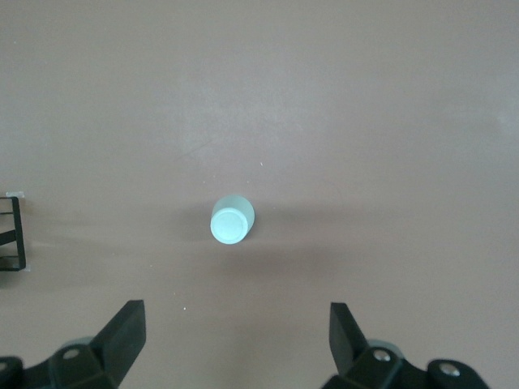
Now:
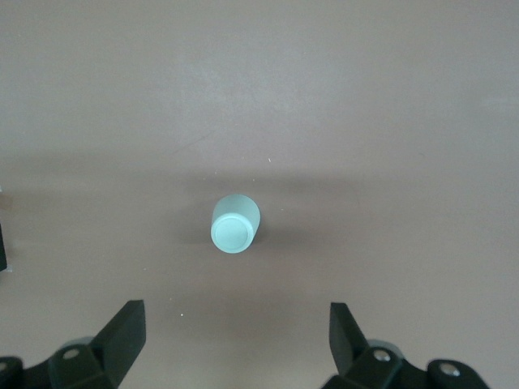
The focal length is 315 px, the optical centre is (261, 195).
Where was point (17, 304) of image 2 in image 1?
[33, 302]
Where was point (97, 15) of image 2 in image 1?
[112, 44]
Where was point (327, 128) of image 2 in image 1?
[311, 135]
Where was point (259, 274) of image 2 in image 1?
[255, 268]
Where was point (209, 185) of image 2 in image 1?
[208, 188]
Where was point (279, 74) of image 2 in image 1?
[267, 89]
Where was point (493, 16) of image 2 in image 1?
[446, 39]
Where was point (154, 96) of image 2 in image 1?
[160, 111]
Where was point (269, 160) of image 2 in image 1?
[261, 163]
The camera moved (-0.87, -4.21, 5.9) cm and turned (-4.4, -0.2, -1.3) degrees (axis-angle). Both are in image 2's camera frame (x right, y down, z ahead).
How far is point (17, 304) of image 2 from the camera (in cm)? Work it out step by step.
In image 1: (33, 302)
Lens distortion: small
With the camera's turn undone = (33, 302) rotated by (4.4, 0.2, 1.3) degrees = (38, 270)
Disparity in y = 270 − 304 = -34 px
Pixels from centre = 270 − 195 = 75 px
Depth = (focal length × move down − pixels from centre × move ahead) / disparity = (315 × (-4.21) − 75 × 5.9) / (-34) = (-1326.15 − 442.5) / (-34) = -1768.65 / (-34) = 52.0 cm
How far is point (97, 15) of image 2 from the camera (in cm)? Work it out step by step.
In image 1: (112, 44)
Lens distortion: small
With the camera's turn undone = (112, 44) rotated by (4.4, 0.2, 1.3) degrees = (111, 10)
Disparity in x = 111 − 97 = 14 px
Pixels from centre = 111 − 261 = -150 px
Depth = (focal length × move right − pixels from centre × move ahead) / disparity = (315 × (-0.87) − (-150) × 5.9) / 14 = (-274.05 − (-885)) / 14 = 610.95 / 14 = 43.6 cm
